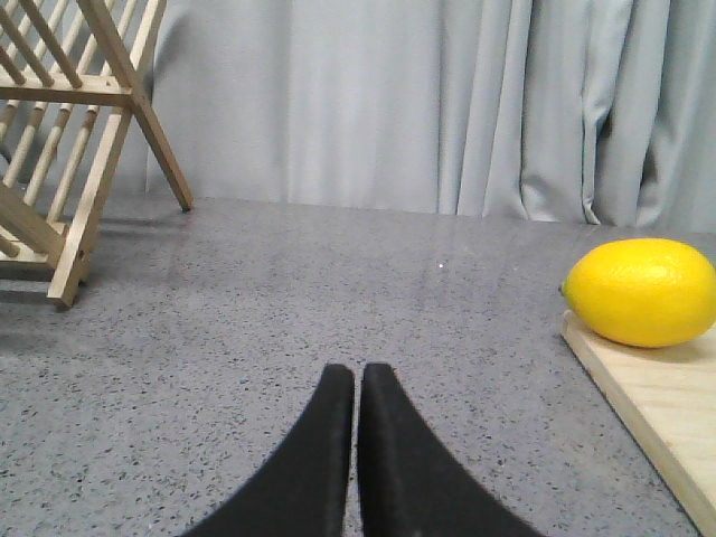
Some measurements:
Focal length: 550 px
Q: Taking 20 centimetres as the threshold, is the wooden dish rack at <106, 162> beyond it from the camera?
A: Yes
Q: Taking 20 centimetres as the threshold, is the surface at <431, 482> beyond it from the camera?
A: No
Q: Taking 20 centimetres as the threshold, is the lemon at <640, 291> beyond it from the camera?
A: Yes
